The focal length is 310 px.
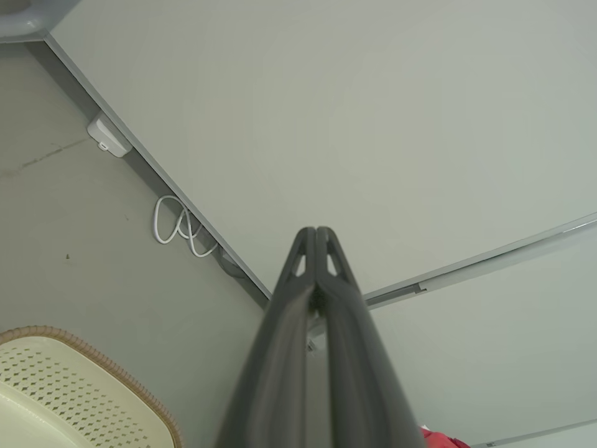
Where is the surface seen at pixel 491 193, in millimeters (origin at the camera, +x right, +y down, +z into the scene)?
(471, -75, 698)

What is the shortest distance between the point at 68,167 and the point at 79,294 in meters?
0.26

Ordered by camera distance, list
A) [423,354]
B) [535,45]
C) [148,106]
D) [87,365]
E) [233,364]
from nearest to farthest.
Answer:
[87,365]
[535,45]
[148,106]
[233,364]
[423,354]

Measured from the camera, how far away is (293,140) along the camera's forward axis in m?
0.68

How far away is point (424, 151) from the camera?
660 millimetres

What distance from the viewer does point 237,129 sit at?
0.68 m

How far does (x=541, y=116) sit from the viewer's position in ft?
1.93

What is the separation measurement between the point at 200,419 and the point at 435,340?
2.487 feet

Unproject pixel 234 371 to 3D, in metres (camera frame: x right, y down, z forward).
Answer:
(-0.163, 0.378, 0.799)

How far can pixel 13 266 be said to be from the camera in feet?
1.59

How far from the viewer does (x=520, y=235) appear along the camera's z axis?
754 millimetres

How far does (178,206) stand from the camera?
86.0 centimetres

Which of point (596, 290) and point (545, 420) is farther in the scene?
point (545, 420)

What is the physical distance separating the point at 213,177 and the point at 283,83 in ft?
0.92

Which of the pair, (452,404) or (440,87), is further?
(452,404)

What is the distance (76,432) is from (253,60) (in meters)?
0.68

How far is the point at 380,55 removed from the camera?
564mm
